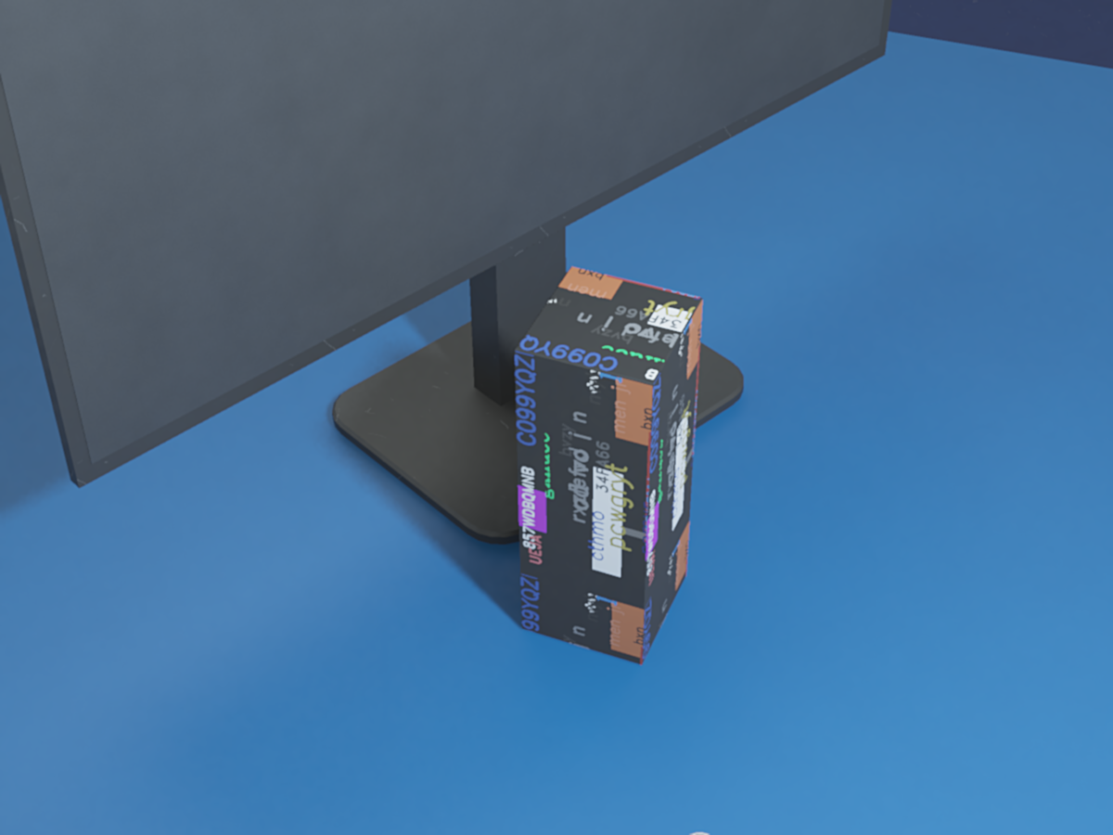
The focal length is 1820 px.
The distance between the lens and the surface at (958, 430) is 111.5 cm.
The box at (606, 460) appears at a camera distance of 88.7 cm.
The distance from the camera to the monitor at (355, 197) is 92.8 cm.
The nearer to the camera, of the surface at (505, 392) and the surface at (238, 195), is the surface at (238, 195).
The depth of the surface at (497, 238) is 102.2 cm.
